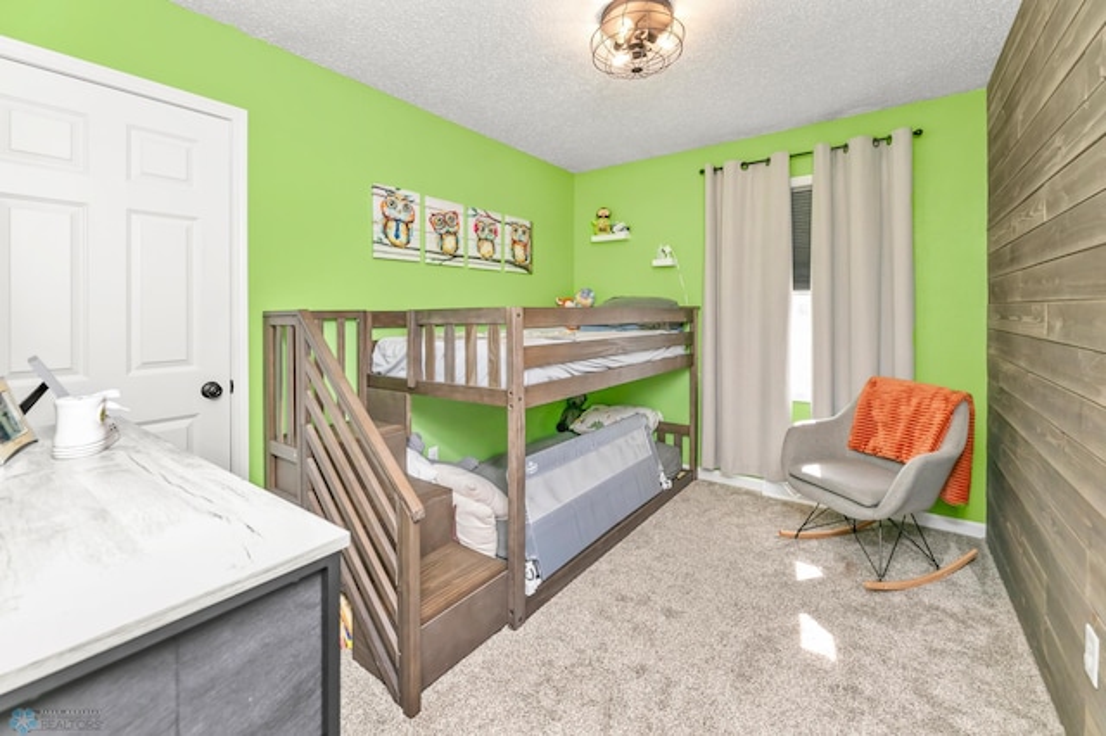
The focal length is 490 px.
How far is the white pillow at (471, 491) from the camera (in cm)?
223.8
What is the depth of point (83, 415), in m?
1.21
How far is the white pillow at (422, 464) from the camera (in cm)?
236.3
